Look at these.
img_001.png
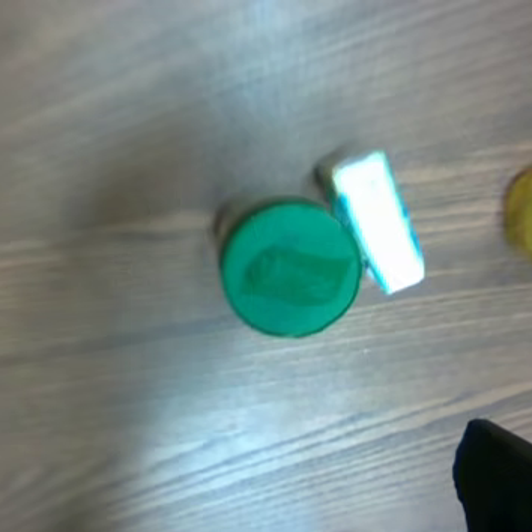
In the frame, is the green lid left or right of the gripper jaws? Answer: Right
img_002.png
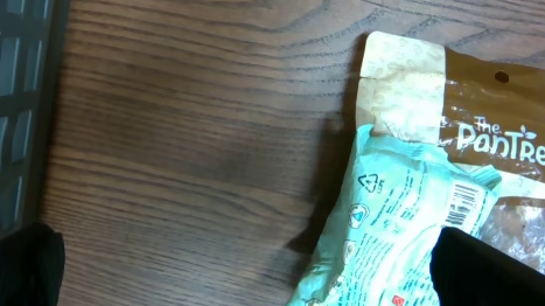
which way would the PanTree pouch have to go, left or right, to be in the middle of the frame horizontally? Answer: Left
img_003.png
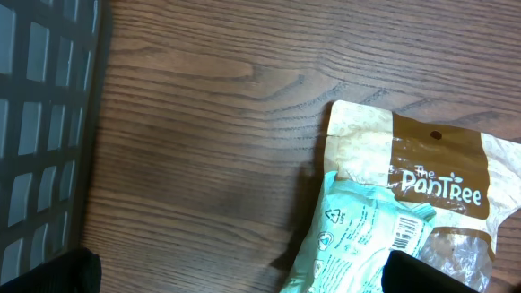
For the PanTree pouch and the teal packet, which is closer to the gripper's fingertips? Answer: The teal packet
